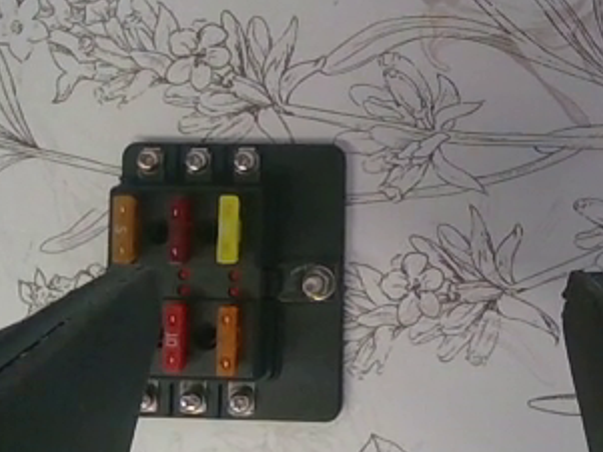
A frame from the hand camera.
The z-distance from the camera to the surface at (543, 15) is 23.9 cm.
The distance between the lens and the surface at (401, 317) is 24.5 cm.
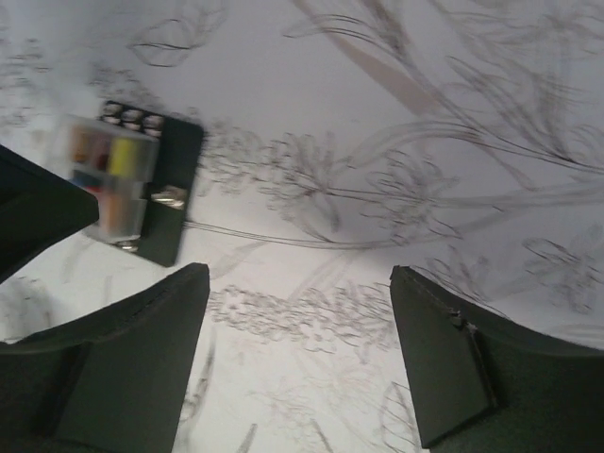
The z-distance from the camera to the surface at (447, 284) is 18.1 cm.
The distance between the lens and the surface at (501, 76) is 16.6 cm.
